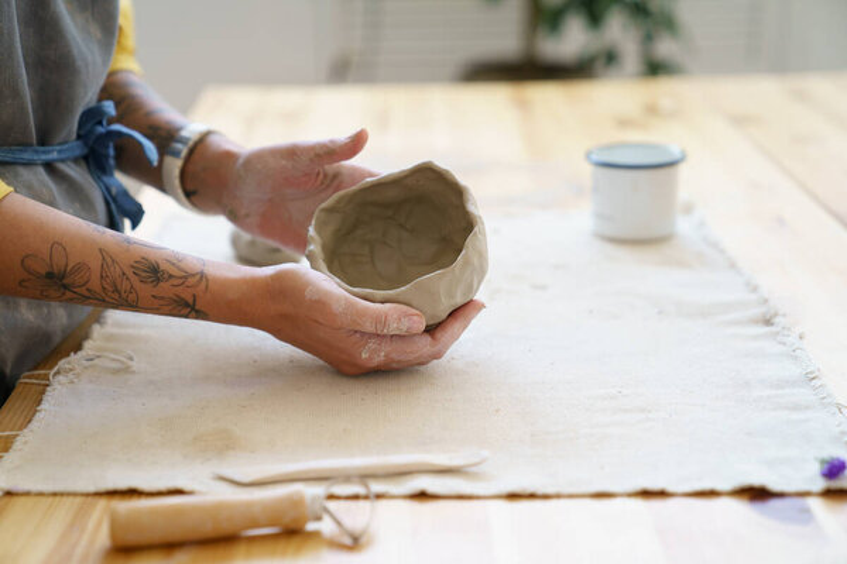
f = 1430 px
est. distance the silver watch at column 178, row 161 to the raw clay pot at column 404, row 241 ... 21.9 centimeters
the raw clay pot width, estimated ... 13.7 centimeters
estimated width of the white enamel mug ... 8.9 centimeters
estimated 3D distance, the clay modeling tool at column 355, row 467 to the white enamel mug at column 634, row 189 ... 47.2 centimeters
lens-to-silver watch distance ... 119.7 centimeters
